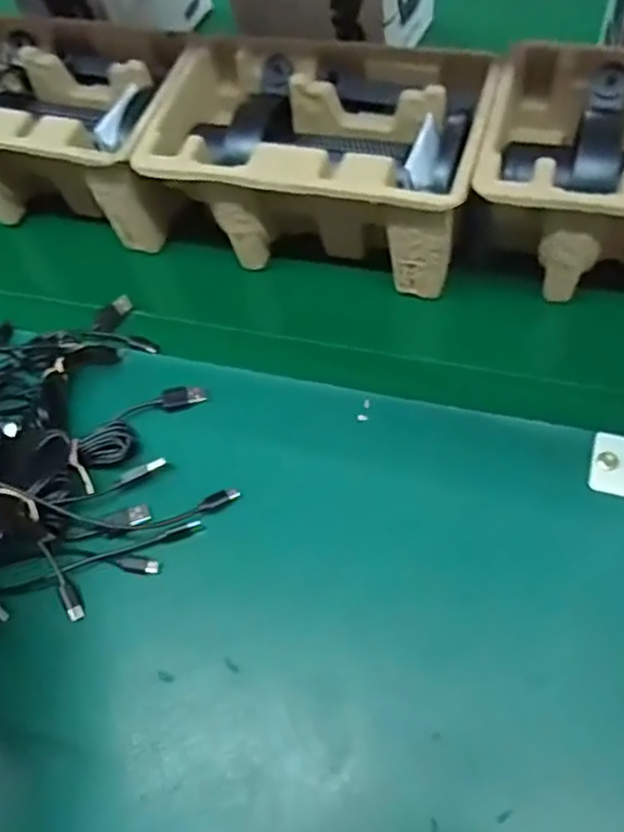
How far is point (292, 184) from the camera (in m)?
0.465
